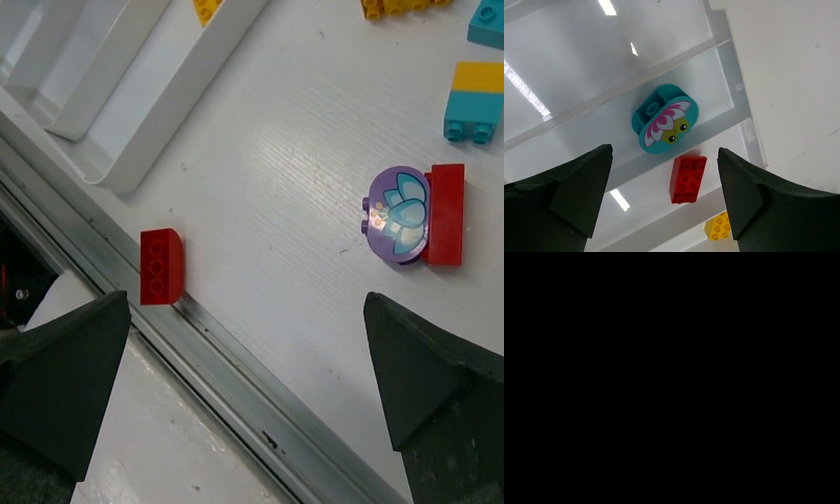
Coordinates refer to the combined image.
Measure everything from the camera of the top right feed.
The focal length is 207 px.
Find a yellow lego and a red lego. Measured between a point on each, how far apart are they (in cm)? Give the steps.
Yellow lego: at (719, 226), depth: about 28.8 cm
Red lego: at (687, 179), depth: about 23.2 cm
Offset across the image: about 9.5 cm
Depth offset = 28.8 - 23.2 = 5.6 cm
Straight-line distance = sqrt(offset across the image^2 + depth offset^2) = sqrt(9.5^2 + 5.6^2) = 11.0 cm
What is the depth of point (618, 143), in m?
0.216
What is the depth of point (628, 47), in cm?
18.0
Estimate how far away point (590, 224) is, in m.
0.114
